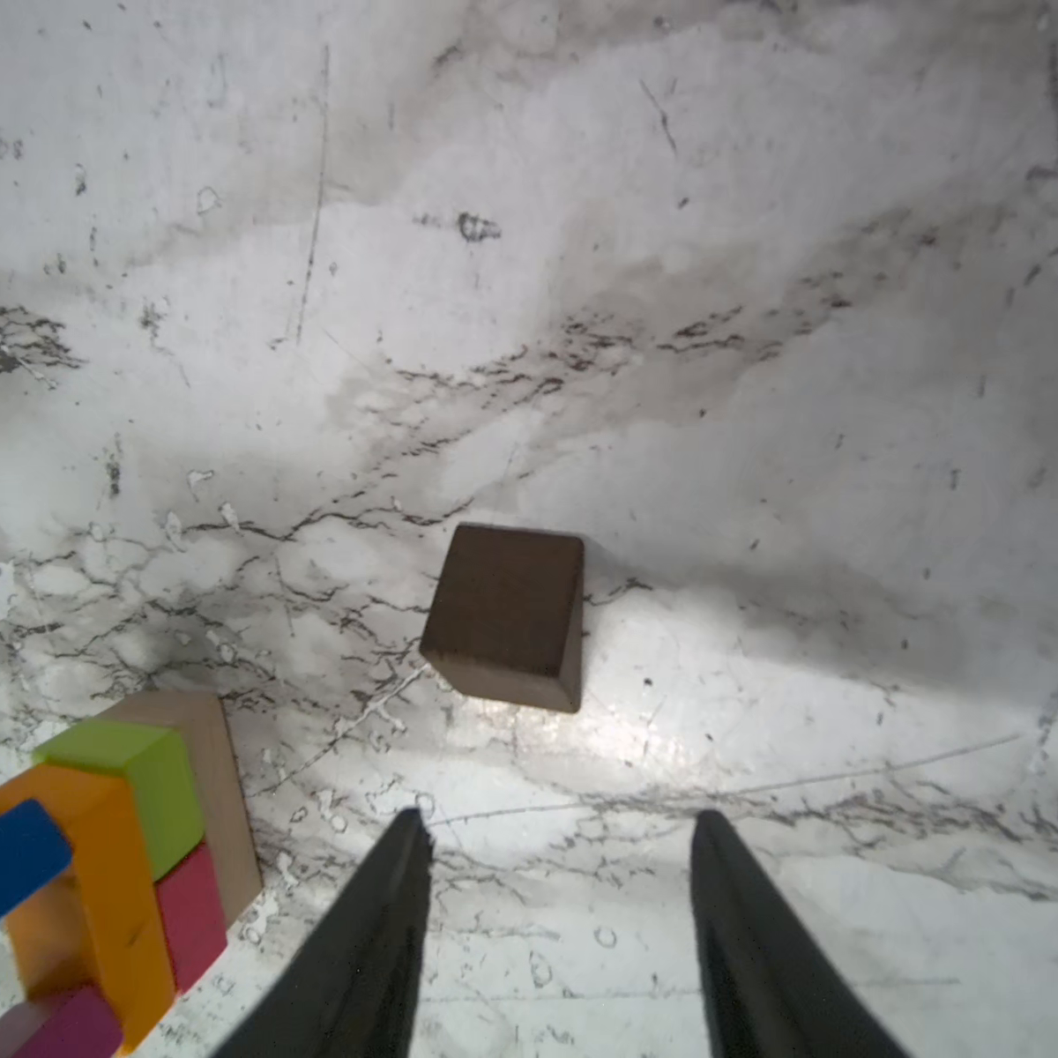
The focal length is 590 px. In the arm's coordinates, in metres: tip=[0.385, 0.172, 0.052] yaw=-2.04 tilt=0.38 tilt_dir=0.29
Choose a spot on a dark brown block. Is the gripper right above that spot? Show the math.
Dark brown block: pixel (501, 637)
Spot straight below the gripper: (601, 716)
Offset right in the image ~ -0.018 m
Offset up in the image ~ 0.021 m
Image right, in the arm's axes = (cos(yaw), sin(yaw)) = (cos(-2.04), sin(-2.04)) = (-0.452, -0.892)
Image up, in the arm's axes = (-sin(yaw), cos(yaw)) = (0.892, -0.452)
Move = offset right * image right + offset up * image up = -0.018 * (-0.452, -0.892) + 0.021 * (0.892, -0.452) = (0.027, 0.007) m
New position = tip + move = (0.385, 0.172) + (0.027, 0.007) = (0.412, 0.179) m
Length of the move = sqrt(0.027**2 + 0.007**2) = 0.028 m
Lined up (within 0.02 m)? 0.028 >= 0.02, so no
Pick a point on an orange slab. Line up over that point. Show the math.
Orange slab: pixel (84, 931)
Spot straight below the gripper: (601, 716)
Offset right in the image ~ -0.102 m
Offset up in the image ~ -0.038 m
Image right, in the arm's axes = (cos(yaw), sin(yaw)) = (cos(-2.04), sin(-2.04)) = (-0.452, -0.892)
Image up, in the arm's axes = (-sin(yaw), cos(yaw)) = (0.892, -0.452)
Move = offset right * image right + offset up * image up = -0.102 * (-0.452, -0.892) + (-0.038) * (0.892, -0.452) = (0.012, 0.108) m
New position = tip + move = (0.385, 0.172) + (0.012, 0.108) = (0.397, 0.280) m
Length of the move = sqrt(0.012**2 + 0.108**2) = 0.109 m
Lined up before moving (within 0.02 m)? 0.109 >= 0.02, so no
